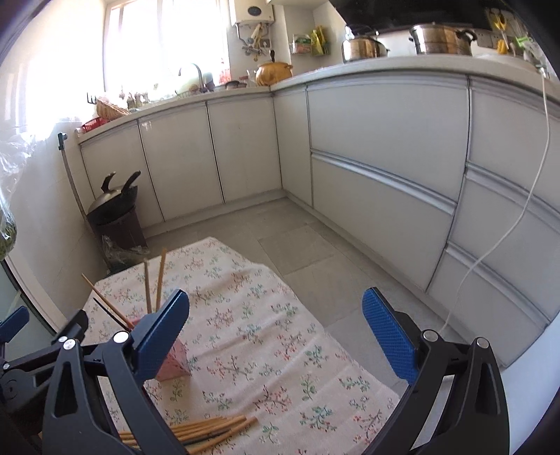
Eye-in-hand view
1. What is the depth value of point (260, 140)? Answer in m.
1.234 metres.
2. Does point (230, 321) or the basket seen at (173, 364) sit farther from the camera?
Point (230, 321).
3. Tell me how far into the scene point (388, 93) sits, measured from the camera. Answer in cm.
46.8 centimetres.
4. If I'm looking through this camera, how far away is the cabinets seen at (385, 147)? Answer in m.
0.572 metres.
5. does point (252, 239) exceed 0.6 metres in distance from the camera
Yes.
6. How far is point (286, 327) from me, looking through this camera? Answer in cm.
36.9 centimetres.
